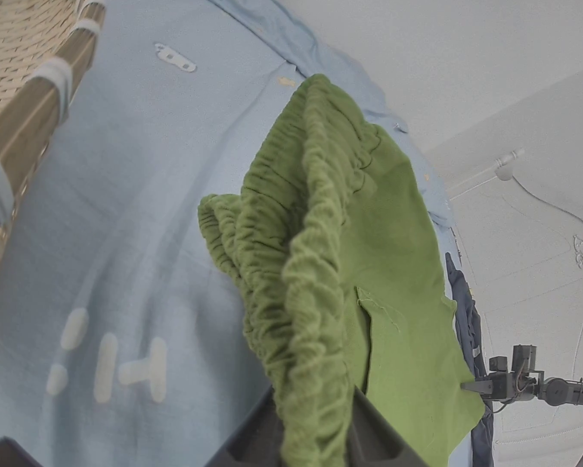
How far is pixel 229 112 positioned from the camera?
0.629 feet

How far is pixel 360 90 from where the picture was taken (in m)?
0.503

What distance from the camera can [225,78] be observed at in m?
0.215

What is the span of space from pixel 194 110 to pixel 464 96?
180.3 cm

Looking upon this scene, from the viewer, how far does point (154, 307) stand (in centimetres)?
8.8

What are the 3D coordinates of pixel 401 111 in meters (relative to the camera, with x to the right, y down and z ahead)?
(0.733, -0.865, 1.351)

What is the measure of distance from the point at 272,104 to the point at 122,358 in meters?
0.281

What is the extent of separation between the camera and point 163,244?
0.105 meters

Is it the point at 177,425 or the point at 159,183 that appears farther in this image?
the point at 159,183

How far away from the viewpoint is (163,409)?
70 mm

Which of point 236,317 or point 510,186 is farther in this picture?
point 510,186

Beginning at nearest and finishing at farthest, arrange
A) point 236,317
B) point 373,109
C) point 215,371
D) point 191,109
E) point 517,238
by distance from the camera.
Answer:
point 215,371
point 236,317
point 191,109
point 373,109
point 517,238

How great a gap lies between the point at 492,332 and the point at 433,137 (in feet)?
4.637

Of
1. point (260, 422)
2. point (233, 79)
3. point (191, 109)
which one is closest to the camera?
point (260, 422)

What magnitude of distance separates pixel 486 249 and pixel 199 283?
1199mm

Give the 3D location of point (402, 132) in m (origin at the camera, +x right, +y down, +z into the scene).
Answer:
(0.344, -0.332, 0.637)

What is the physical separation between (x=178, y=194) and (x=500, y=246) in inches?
47.76

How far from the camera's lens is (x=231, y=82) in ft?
0.722

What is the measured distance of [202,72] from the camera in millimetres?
193

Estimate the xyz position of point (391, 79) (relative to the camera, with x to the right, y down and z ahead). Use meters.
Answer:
(0.608, -1.006, 1.209)

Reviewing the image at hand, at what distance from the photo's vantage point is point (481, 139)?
114.1cm

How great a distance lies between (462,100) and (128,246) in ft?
6.212

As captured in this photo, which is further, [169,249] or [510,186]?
[510,186]
